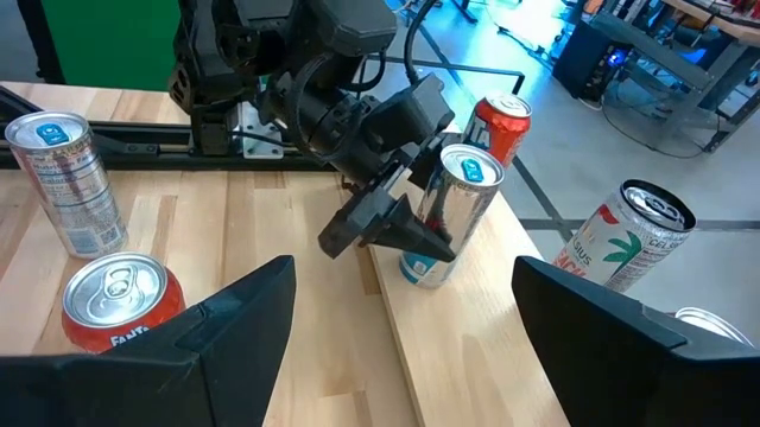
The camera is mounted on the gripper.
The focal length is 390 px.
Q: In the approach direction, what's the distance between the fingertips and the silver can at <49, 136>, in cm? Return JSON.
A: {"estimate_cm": 19.9}
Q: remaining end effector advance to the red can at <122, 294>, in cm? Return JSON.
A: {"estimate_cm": 10.1}
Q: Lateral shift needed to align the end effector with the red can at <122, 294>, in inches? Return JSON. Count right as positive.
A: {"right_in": -6.4}
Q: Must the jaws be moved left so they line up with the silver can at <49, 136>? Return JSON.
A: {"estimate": true}
